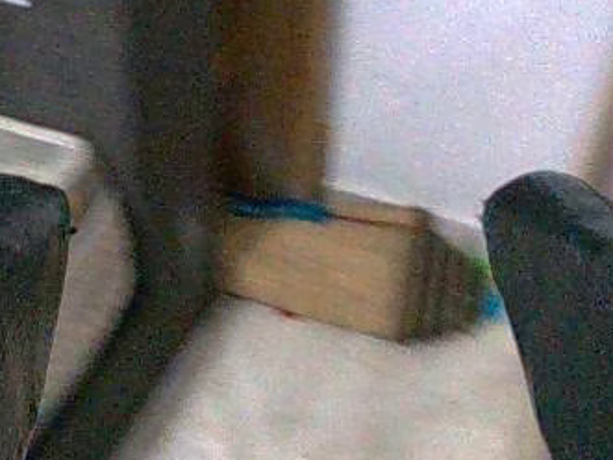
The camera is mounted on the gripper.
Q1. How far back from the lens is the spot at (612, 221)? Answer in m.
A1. It's roughly 0.085 m from the lens.

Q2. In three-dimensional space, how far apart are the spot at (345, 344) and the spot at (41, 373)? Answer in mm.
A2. 964 mm

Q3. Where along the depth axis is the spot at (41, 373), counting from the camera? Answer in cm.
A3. About 9.4 cm.

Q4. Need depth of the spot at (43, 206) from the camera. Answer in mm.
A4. Looks like 89 mm.

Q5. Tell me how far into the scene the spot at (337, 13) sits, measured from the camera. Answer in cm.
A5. About 101.4 cm.

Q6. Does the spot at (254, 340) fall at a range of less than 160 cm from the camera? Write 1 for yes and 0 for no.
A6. 1

